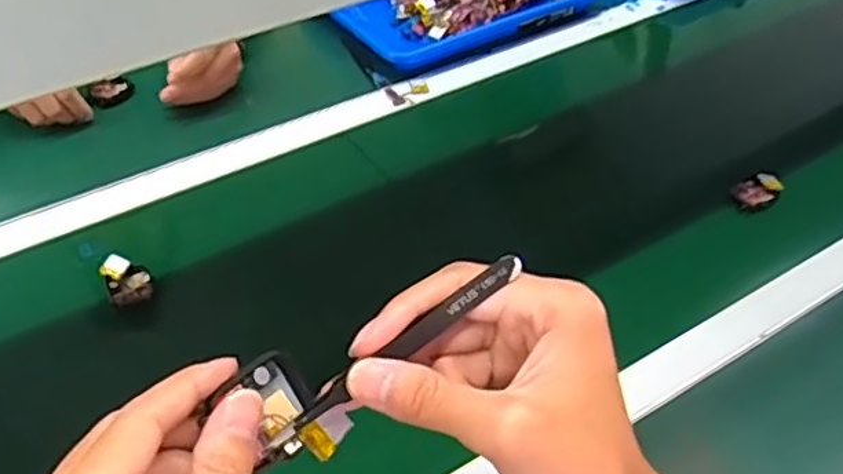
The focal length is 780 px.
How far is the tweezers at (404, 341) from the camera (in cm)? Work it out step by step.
Edge pixels: (297, 424), (520, 260)
Physical span across the view ≈ 10.6 cm
Span in pixels = √((520 − 297)² + (424 − 260)²) = 277 px
Distance from the camera = focal length × physical span / span in pixels = 780 × 10.6 / 277 = 29.8 cm
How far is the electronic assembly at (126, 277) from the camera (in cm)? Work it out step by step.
Edge pixels: (101, 278), (153, 278)
Physical span across the view ≈ 4.4 cm
Span in pixels = 153 − 101 = 52 px
Distance from the camera = focal length × physical span / span in pixels = 780 × 4.4 / 52 = 66.0 cm
